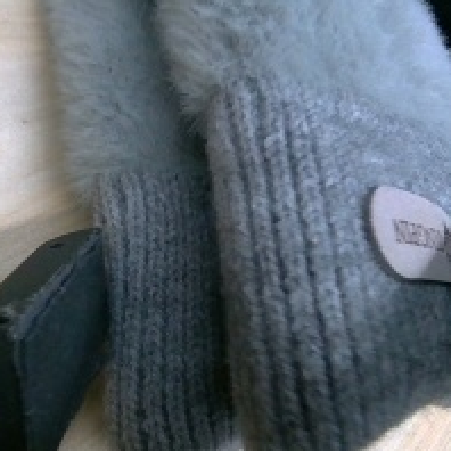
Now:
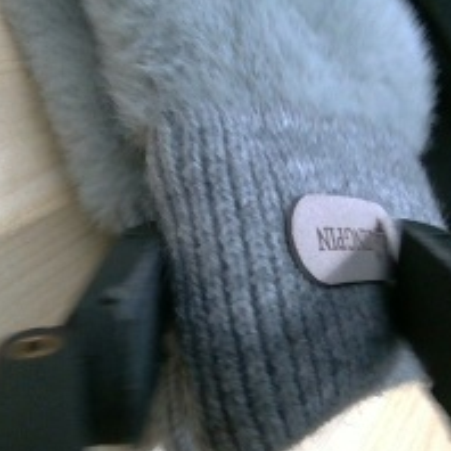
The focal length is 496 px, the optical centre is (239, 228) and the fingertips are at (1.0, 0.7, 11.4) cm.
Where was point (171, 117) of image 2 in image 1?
[252, 84]
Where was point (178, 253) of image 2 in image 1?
[248, 227]
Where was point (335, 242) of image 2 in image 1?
[410, 237]
